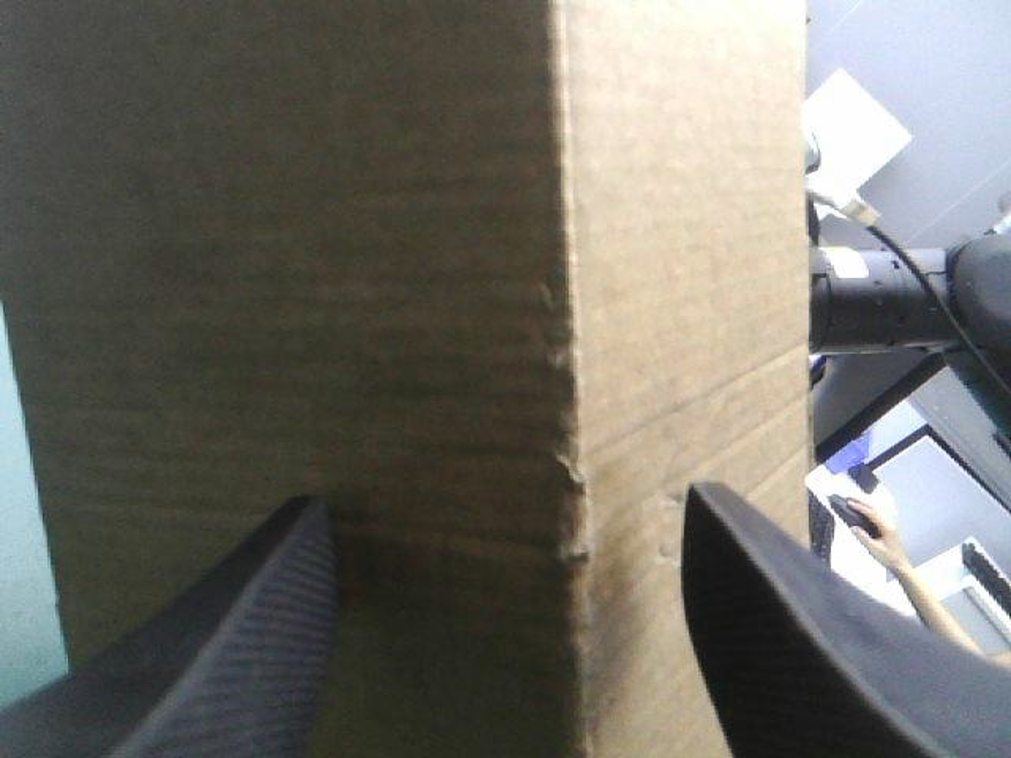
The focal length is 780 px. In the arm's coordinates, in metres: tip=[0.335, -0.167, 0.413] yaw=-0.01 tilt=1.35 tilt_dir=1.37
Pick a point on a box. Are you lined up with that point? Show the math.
Box: at (561, 315)
Where the gripper would land, going straight down: (509, 544)
Error right in the image ≈ -0.020 m (as if seen from straight overhead; perspective puts the point's pixel right of the landing spot)
Error up in the image ≈ 0.004 m
Image right, in the arm's axes = (cos(yaw), sin(yaw)) = (cos(-0.01), sin(-0.01)) = (1.000, -0.010)
Image up, in the arm's axes = (-sin(yaw), cos(yaw)) = (0.010, 1.000)
Move = error right × image right + error up × image up = -0.020 × (1.000, -0.010) + 0.004 × (0.010, 1.000) = (-0.020, 0.004) m
Goal = tip + move = (0.335, -0.167) + (-0.020, 0.004) = (0.315, -0.163) m
Length of the move = √((-0.020)² + 0.004²) = 0.02040 m
Lined up (within 0.02 m)? 0.02040 ≥ 0.02, so no
